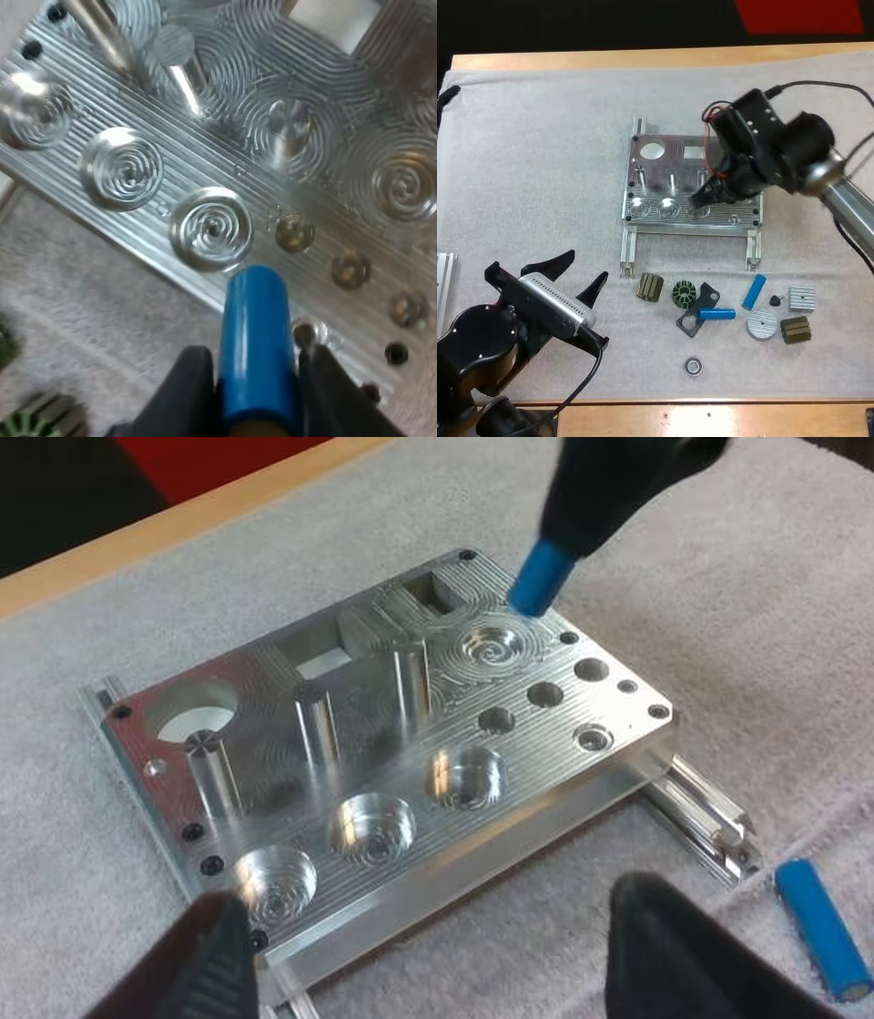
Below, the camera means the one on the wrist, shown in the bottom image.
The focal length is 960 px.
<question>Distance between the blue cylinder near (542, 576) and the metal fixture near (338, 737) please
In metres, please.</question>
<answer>0.186 m.</answer>
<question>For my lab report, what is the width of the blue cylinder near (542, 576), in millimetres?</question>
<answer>14 mm.</answer>
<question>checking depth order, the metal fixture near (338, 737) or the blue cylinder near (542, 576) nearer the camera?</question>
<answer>The blue cylinder.</answer>
